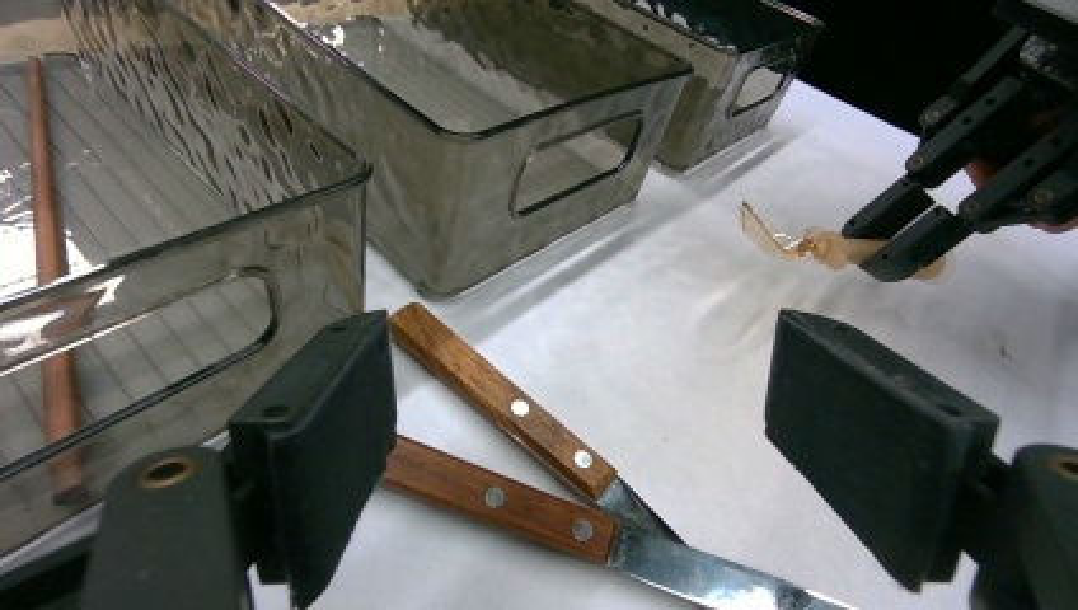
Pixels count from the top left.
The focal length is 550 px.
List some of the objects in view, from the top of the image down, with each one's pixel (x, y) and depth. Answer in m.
clear gray plastic bin: [746, 57], 0.298 m
clear gray plastic bin: [491, 133], 0.179 m
clear gray plastic bin: [212, 227], 0.123 m
brown wooden stick: [59, 372], 0.159 m
wooden handled knife: [418, 471], 0.163 m

